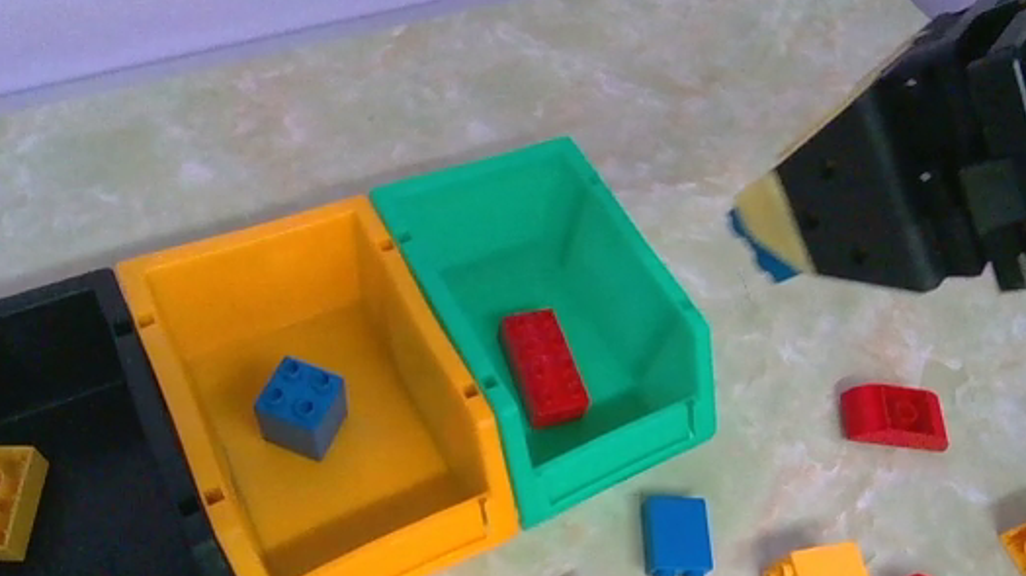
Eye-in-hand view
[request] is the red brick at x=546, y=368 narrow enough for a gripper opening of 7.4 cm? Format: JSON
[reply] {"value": true}
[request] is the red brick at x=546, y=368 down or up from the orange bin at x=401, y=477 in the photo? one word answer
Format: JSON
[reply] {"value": "up"}
